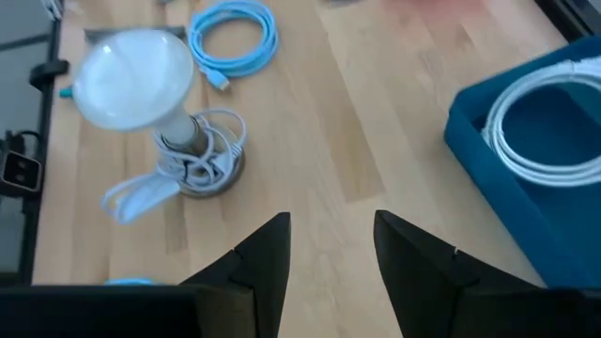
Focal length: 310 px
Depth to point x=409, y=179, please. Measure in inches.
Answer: 14
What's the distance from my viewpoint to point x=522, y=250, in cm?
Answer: 31
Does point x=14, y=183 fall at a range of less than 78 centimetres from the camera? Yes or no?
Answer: yes
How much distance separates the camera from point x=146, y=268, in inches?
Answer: 14
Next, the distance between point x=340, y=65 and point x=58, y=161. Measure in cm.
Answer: 41
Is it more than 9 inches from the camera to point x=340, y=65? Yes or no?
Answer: yes
